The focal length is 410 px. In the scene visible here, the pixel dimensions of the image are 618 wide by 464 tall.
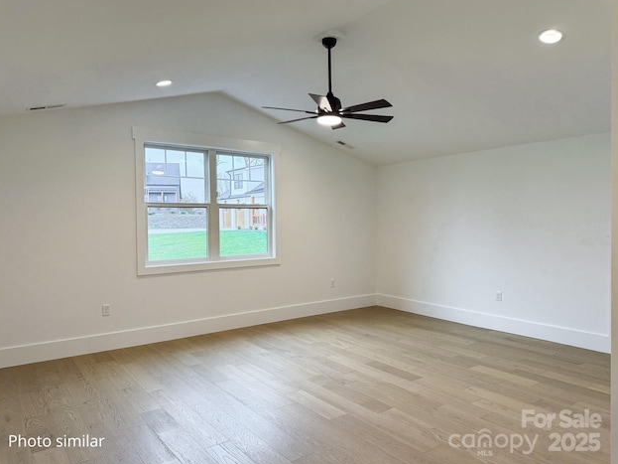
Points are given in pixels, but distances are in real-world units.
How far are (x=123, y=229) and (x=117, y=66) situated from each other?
2084mm

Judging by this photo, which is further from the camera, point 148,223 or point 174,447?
point 148,223

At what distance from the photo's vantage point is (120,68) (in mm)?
3117

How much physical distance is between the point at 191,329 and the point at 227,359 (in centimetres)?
104

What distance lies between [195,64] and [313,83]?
1.39 m

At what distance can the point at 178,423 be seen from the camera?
9.40ft

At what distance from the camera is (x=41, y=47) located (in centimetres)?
231

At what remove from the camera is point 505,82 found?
3.71 metres

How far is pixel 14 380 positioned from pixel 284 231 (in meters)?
3.44

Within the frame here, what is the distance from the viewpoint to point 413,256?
634 centimetres

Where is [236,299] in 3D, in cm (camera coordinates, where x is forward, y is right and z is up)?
(546, -95, -89)

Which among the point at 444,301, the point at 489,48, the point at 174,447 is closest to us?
the point at 174,447

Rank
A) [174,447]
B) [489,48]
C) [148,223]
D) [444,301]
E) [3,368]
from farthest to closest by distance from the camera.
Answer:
1. [444,301]
2. [148,223]
3. [3,368]
4. [489,48]
5. [174,447]

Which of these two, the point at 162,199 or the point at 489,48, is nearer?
the point at 489,48

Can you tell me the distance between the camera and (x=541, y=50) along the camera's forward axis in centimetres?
316

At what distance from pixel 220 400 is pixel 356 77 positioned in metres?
3.23

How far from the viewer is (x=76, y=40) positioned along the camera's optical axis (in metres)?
2.34

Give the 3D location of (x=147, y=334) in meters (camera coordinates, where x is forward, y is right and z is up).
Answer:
(4.76, -1.86, -1.17)

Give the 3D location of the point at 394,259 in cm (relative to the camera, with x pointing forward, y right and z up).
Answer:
(666, 137, -44)

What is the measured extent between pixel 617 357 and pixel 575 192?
3.96 metres

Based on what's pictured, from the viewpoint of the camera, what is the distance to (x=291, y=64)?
4.04 metres

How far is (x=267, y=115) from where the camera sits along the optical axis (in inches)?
224

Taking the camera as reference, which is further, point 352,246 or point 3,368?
point 352,246
